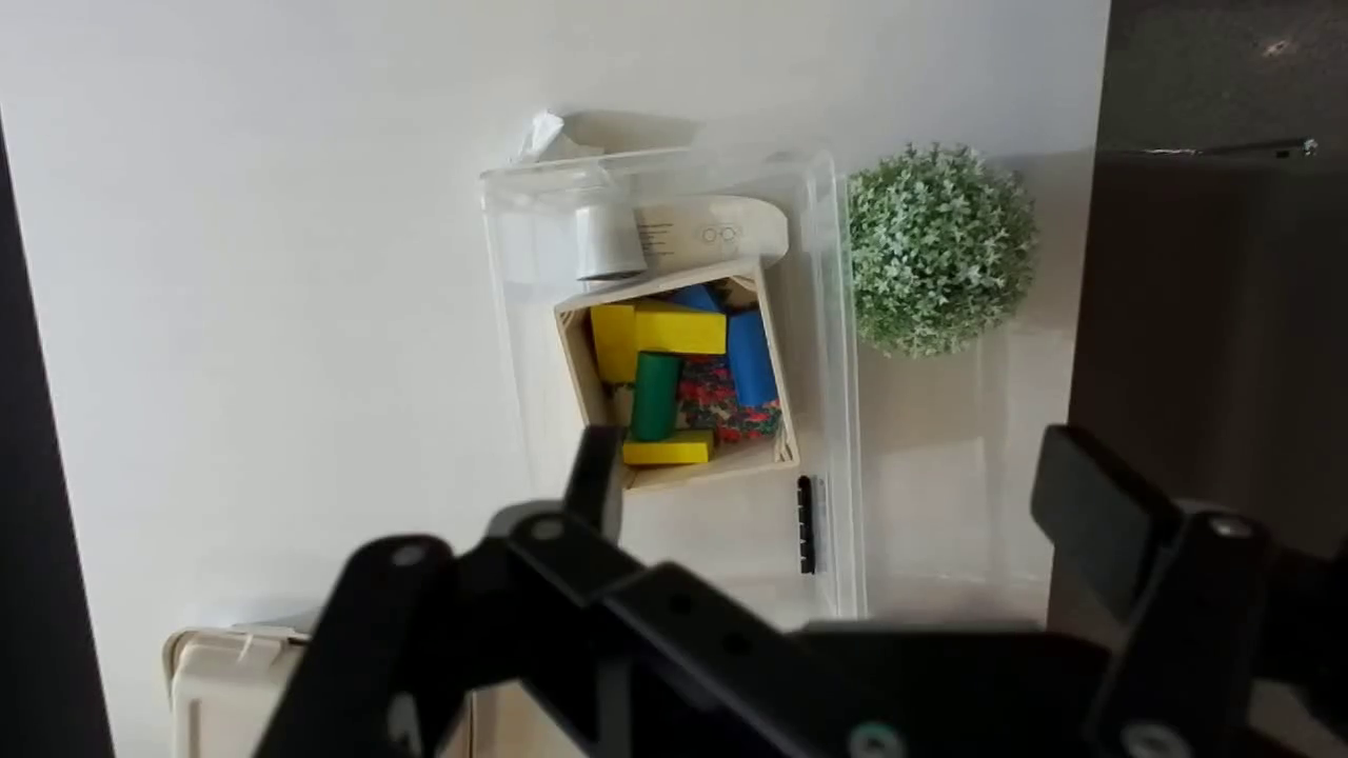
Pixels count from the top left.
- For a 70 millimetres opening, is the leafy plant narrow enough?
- no
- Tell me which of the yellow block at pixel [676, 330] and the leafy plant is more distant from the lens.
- the yellow block
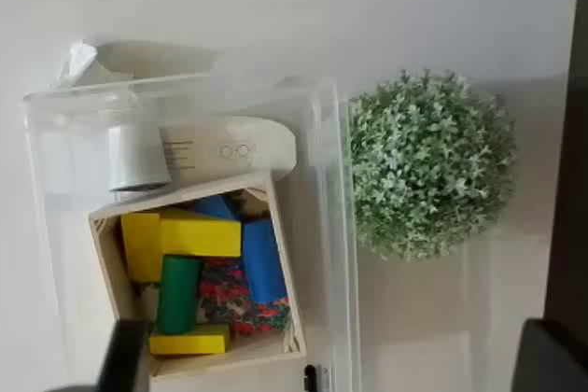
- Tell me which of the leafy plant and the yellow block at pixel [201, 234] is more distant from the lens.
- the yellow block
